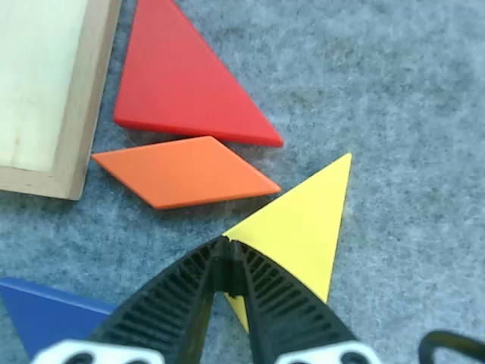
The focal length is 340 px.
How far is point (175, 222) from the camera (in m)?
0.137
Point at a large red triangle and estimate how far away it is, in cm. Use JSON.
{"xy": [183, 84], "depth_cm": 13.4}
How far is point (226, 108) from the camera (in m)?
0.133
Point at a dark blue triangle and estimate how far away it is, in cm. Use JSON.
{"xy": [45, 314], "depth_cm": 12.5}
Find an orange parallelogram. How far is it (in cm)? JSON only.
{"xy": [186, 171], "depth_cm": 13.0}
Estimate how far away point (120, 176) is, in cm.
13.1
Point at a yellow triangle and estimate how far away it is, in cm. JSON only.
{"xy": [303, 220], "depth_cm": 12.7}
